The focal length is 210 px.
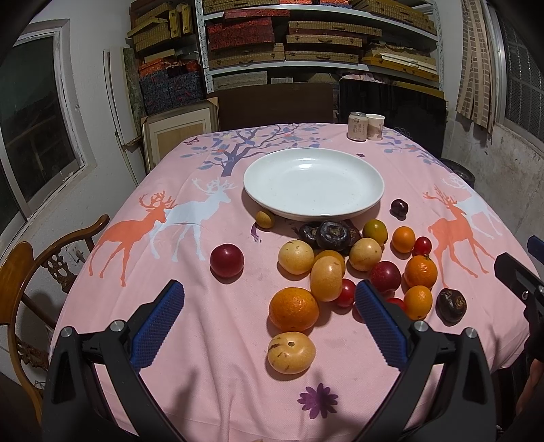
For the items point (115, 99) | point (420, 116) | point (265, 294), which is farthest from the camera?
point (420, 116)

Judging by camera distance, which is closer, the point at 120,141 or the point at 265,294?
the point at 265,294

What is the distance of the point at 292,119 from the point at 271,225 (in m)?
1.304

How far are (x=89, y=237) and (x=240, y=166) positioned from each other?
0.563m

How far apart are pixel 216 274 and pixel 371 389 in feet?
0.716

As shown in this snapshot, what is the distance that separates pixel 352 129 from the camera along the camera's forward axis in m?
0.586

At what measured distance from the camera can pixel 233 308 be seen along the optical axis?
0.216 metres

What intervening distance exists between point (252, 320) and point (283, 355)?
0.066m

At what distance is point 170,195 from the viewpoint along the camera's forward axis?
0.408 m

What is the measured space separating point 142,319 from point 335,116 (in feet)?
5.253

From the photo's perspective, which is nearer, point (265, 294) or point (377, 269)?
point (377, 269)

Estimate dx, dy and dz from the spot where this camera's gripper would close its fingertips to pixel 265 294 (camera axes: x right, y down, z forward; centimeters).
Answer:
(-0.4, 4.6, 9.8)

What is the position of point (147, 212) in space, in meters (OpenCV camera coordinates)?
(-0.238, -0.022, 0.360)

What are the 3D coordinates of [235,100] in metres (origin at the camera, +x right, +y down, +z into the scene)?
(-0.240, -0.876, 1.288)

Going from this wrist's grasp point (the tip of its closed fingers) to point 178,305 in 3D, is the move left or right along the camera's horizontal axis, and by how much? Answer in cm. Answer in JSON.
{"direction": "left", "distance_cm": 4.9}

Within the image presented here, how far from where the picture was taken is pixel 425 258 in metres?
0.196

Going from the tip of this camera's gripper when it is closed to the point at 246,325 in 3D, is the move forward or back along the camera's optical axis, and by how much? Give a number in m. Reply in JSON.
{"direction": "forward", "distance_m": 0.068}

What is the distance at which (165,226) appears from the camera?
338 millimetres

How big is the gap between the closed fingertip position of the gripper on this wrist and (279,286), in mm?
113

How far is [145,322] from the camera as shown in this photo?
0.068 m

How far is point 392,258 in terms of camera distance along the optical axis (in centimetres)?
24.7

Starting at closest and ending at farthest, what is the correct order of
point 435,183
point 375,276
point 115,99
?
1. point 375,276
2. point 435,183
3. point 115,99

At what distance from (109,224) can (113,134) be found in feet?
4.106

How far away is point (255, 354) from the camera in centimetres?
17.1

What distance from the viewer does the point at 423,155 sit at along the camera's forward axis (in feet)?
1.566

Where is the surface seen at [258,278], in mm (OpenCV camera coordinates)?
(-12, 66, 246)

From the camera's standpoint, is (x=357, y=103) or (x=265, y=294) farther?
(x=357, y=103)
